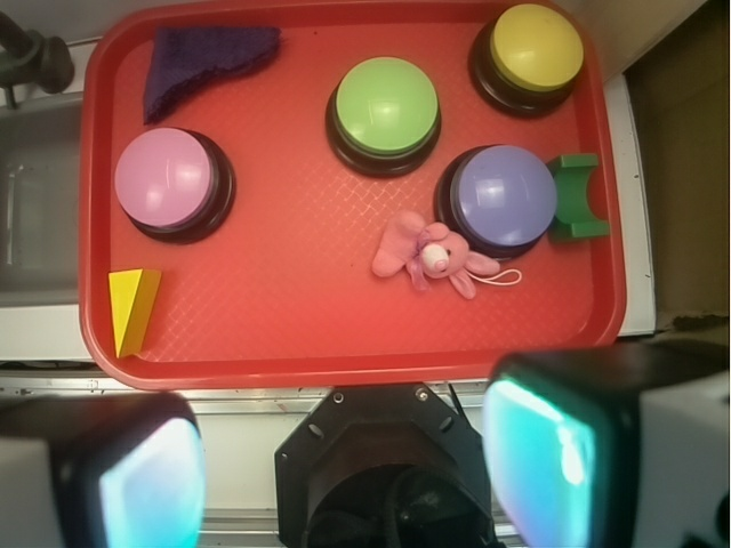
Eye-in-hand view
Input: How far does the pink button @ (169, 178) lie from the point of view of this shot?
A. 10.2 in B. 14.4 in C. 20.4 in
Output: A
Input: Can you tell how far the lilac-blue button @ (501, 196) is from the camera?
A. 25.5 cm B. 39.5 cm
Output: A
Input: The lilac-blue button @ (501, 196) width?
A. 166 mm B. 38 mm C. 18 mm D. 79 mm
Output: D
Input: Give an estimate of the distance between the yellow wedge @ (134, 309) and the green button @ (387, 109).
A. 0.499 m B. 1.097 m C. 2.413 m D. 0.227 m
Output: D
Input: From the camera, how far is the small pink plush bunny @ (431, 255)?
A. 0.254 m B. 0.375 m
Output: A
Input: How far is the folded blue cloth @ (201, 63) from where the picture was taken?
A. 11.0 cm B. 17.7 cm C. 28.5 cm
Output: C
